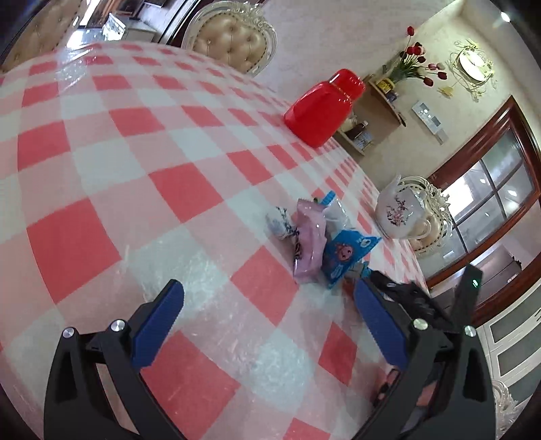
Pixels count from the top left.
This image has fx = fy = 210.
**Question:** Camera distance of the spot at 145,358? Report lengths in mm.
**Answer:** approximately 62 millimetres

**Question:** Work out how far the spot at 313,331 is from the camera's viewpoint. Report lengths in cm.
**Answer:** approximately 17.5 centimetres

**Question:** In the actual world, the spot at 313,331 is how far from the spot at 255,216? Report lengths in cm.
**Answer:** approximately 13.0 centimetres

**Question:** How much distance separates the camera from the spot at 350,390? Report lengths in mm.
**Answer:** approximately 153 millimetres

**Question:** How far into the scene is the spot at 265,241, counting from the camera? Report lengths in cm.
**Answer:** approximately 20.5 centimetres

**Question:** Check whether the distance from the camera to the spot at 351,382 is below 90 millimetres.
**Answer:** no

